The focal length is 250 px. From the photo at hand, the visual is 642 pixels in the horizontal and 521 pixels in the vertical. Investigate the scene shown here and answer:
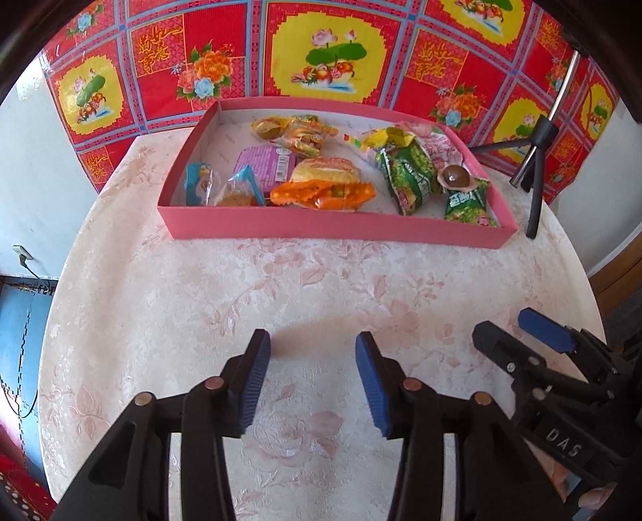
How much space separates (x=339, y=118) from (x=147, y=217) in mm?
221

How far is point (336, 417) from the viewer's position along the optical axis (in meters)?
0.111

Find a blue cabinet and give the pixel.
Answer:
(20, 321)

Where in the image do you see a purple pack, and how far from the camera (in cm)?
[265,164], 16.7 cm

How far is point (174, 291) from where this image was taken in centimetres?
13.3

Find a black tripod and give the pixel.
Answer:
(536, 160)

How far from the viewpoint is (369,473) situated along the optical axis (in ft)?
0.313

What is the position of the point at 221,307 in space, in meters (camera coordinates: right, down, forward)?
(-0.051, 0.020, 0.133)

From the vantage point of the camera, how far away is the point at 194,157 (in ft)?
0.567

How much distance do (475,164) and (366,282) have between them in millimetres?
196

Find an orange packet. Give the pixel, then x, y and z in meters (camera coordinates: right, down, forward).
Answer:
(321, 192), at (0.005, -0.040, 0.117)

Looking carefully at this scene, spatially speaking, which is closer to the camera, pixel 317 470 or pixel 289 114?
pixel 317 470

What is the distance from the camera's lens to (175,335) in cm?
12.1

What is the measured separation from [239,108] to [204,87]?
49mm

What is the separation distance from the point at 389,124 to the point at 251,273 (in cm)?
23.8

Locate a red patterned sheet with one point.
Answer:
(321, 52)

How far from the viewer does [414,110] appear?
0.735ft

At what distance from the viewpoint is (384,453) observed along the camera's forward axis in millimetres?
102

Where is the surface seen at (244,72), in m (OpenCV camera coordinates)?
(-0.068, -0.207, 0.184)

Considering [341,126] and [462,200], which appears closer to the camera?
[462,200]

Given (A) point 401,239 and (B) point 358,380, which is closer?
(B) point 358,380

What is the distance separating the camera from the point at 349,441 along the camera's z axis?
0.105 metres

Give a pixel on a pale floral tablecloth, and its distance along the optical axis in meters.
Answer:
(281,289), 0.143 meters
